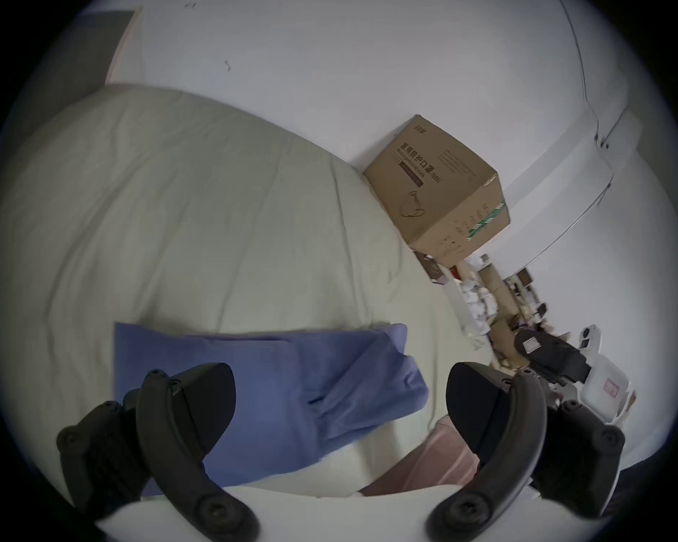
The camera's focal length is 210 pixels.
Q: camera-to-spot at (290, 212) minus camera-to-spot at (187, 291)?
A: 8.9 in
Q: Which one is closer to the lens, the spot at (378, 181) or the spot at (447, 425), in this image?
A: the spot at (447, 425)
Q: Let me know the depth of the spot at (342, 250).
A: 18.7 in
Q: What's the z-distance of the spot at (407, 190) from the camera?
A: 35.0 in
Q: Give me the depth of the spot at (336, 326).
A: 13.0 in
